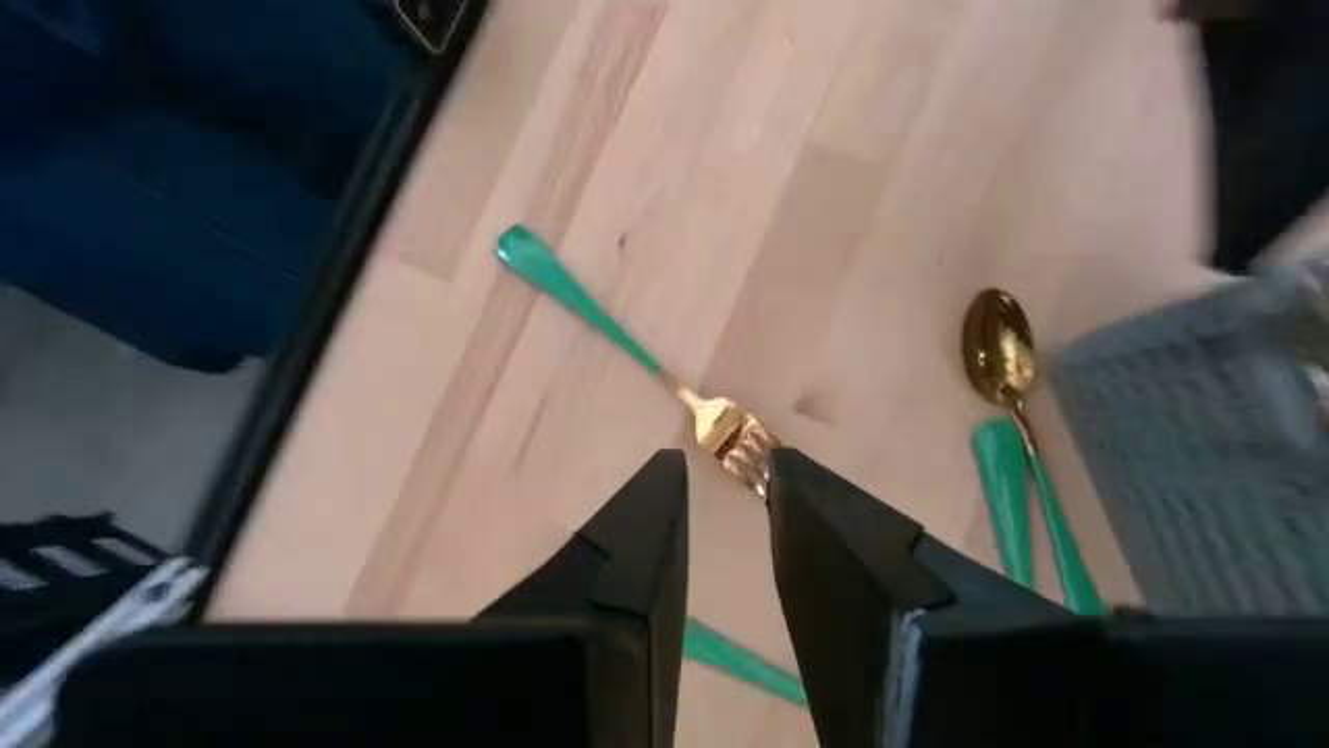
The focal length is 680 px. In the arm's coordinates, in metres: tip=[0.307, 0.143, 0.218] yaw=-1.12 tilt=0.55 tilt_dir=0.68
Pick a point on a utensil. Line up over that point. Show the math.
Utensil: pixel (736, 437)
Where the gripper would land: (749, 488)
Error right in the image ~ -0.006 m
Error up in the image ~ 0.025 m
Image right, in the arm's axes = (cos(yaw), sin(yaw)) = (cos(-1.12), sin(-1.12)) = (0.436, -0.900)
Image up, in the arm's axes = (-sin(yaw), cos(yaw)) = (0.900, 0.436)
Move = error right * image right + error up * image up = -0.006 * (0.436, -0.900) + 0.025 * (0.900, 0.436) = (0.020, 0.016) m
Goal = tip + move = (0.307, 0.143) + (0.020, 0.016) = (0.327, 0.159) m
Length of the move = sqrt(0.020**2 + 0.016**2) = 0.026 m
Lined up to begin with (within 0.02 m)? 0.026 >= 0.02, so no
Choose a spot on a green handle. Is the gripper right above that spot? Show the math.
Green handle: pixel (524, 252)
Where the gripper would land: (749, 488)
Error right in the image ~ -0.112 m
Error up in the image ~ 0.118 m
Image right, in the arm's axes = (cos(yaw), sin(yaw)) = (cos(-1.12), sin(-1.12)) = (0.436, -0.900)
Image up, in the arm's axes = (-sin(yaw), cos(yaw)) = (0.900, 0.436)
Move = error right * image right + error up * image up = -0.112 * (0.436, -0.900) + 0.118 * (0.900, 0.436) = (0.057, 0.152) m
Goal = tip + move = (0.307, 0.143) + (0.057, 0.152) = (0.364, 0.295) m
Length of the move = sqrt(0.057**2 + 0.152**2) = 0.162 m
Lined up (within 0.02 m)? 0.162 >= 0.02, so no
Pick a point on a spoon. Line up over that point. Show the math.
Spoon: pixel (999, 335)
Where the gripper would land: (749, 488)
Error right in the image ~ 0.118 m
Error up in the image ~ 0.071 m
Image right, in the arm's axes = (cos(yaw), sin(yaw)) = (cos(-1.12), sin(-1.12)) = (0.436, -0.900)
Image up, in the arm's axes = (-sin(yaw), cos(yaw)) = (0.900, 0.436)
Move = error right * image right + error up * image up = 0.118 * (0.436, -0.900) + 0.071 * (0.900, 0.436) = (0.115, -0.075) m
Goal = tip + move = (0.307, 0.143) + (0.115, -0.075) = (0.422, 0.068) m
Length of the move = sqrt(0.115**2 + (-0.075)**2) = 0.137 m
Lined up to begin with (within 0.02 m)? 0.137 >= 0.02, so no
